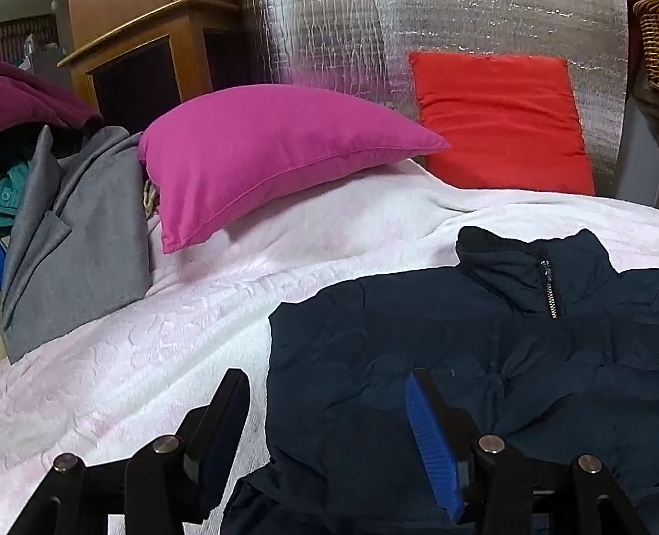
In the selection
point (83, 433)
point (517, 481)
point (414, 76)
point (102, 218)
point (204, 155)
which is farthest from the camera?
point (414, 76)

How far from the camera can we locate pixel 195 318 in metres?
0.369

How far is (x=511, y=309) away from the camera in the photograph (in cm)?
28.9

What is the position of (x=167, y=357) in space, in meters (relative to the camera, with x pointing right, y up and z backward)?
(-0.160, -0.088, -0.312)

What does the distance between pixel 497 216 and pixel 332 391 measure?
1.333 feet

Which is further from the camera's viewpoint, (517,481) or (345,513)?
(345,513)

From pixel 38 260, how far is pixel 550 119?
3.261ft

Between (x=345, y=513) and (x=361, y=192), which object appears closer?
(x=345, y=513)

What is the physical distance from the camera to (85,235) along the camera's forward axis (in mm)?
431

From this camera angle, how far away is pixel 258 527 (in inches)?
6.48

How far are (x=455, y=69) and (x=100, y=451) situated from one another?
91.6cm

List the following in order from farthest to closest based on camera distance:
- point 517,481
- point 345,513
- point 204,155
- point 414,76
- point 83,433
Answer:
point 414,76 > point 204,155 > point 83,433 > point 345,513 > point 517,481

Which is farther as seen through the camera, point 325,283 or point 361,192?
point 361,192

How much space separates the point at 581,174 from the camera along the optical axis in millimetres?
602

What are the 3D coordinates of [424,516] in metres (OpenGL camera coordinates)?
(0.050, -0.127, -0.143)

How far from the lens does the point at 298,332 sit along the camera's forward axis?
0.904 feet

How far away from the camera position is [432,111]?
0.702 meters

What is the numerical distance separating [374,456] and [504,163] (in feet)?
2.070

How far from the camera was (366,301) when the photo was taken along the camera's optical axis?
31.4cm

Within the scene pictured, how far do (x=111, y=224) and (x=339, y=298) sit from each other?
37.2 cm

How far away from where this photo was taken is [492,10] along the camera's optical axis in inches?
24.54

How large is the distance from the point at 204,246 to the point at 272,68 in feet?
1.962

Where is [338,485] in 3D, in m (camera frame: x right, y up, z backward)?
(0.005, -0.119, -0.167)
